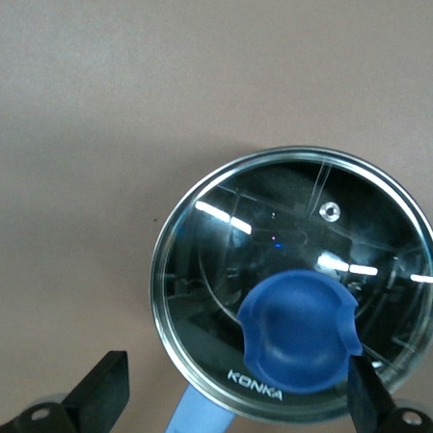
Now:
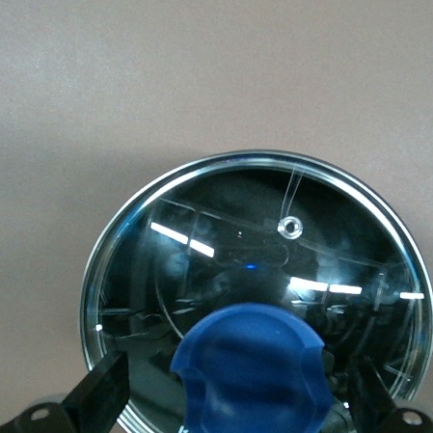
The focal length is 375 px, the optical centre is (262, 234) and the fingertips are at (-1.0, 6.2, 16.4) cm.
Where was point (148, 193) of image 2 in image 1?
[211, 179]
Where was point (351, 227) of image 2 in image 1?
[375, 215]
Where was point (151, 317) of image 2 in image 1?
[194, 282]
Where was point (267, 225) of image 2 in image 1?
[298, 209]
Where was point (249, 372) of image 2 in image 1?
[297, 325]
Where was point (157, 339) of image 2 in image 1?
[198, 301]
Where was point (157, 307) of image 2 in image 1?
[200, 273]
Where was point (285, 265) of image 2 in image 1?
[306, 246]
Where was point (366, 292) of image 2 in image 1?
[382, 273]
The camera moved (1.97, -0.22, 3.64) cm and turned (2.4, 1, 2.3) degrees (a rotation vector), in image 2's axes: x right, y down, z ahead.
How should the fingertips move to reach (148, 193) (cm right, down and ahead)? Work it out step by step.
Same point in image 1: (211, 179)
Lens distortion: small
With the camera's turn undone = (211, 179) rotated by (-2.4, -1, -2.3) degrees = (203, 197)
Disparity in x = 203 − 148 = 55 px
Pixels from centre = 203 − 262 = -59 px
Depth = (focal length × move right − pixels from centre × move ahead) / disparity = (375 × 1.97 − (-59) × 3.64) / 55 = (738.75 − (-214.76)) / 55 = 953.51 / 55 = 17.3 cm
Right of the camera = (x − centre x) × depth / focal length = (148 − 262) × 17.3 / 375 = -5.3 cm
Down from the camera = (y − centre y) × depth / focal length = (193 − 234) × 17.3 / 375 = -1.9 cm
Offset = (right, down, depth) − fingertips = (-5.3, -1.9, 17.3) − (-1.0, 6.2, 16.4) = (-4.3, -8.1, 0.9) cm
Between the fingers? no
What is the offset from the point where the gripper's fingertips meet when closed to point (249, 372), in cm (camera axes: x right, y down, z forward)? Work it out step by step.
Same point in image 1: (297, 325)
Lens distortion: small
With the camera's turn undone = (297, 325) rotated by (-2.4, -1, -2.3) degrees = (295, 340)
Disparity in x = 295 − 249 = 46 px
Pixels from centre = 295 − 262 = 33 px
Depth = (focal length × move right − pixels from centre × move ahead) / disparity = (375 × 1.97 − 33 × 3.64) / 46 = (738.75 − 120.12) / 46 = 618.63 / 46 = 13.4 cm
Right of the camera = (x − centre x) × depth / focal length = (249 − 262) × 13.4 / 375 = -0.5 cm
Down from the camera = (y − centre y) × depth / focal length = (372 − 234) × 13.4 / 375 = 4.9 cm
Offset = (right, down, depth) − fingertips = (-0.5, 4.9, 13.4) − (-1.0, 6.2, 16.4) = (0.5, -1.3, -3.0) cm
Between the fingers? maybe
